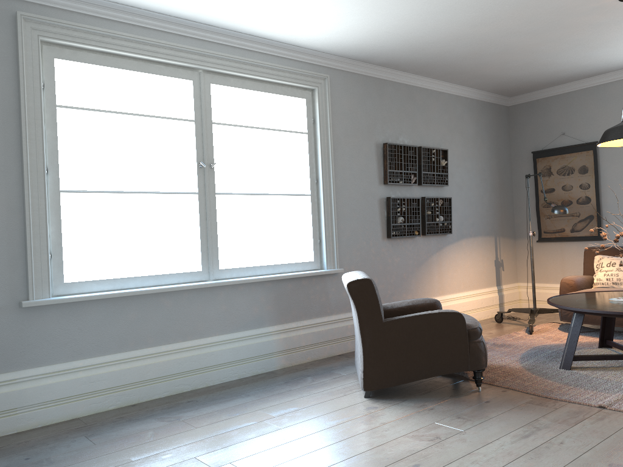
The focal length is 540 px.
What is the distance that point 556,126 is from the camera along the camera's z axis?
6545mm

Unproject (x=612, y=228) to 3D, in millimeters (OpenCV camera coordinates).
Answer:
(3396, -12, 6090)

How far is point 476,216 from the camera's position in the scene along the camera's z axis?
6.45 meters

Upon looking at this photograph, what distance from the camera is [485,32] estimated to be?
4579 millimetres

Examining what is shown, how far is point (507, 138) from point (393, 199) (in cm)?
247

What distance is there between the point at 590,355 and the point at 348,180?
2.48 m

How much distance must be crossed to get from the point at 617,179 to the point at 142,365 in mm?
5348

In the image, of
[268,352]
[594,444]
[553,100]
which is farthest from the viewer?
[553,100]

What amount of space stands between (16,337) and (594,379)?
3.76m

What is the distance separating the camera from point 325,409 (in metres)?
3.36

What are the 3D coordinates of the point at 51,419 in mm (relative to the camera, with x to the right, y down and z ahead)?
(-1611, 1177, 3343)

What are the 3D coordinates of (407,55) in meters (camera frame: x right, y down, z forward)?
(0.90, -1.64, 5.06)

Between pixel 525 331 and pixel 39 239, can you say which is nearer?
pixel 39 239

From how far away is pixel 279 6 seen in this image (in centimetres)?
386

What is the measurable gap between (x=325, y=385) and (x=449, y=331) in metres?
1.01

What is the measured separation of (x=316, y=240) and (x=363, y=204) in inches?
26.5

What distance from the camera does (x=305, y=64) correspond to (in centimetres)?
484

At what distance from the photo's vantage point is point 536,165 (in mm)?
6705

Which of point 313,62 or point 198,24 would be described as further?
point 313,62

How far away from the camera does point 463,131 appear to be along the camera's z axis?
6.36m

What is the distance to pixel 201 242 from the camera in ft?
13.6

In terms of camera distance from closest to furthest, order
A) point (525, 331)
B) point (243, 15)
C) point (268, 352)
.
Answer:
point (243, 15) → point (268, 352) → point (525, 331)

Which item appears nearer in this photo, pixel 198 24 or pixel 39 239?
pixel 39 239
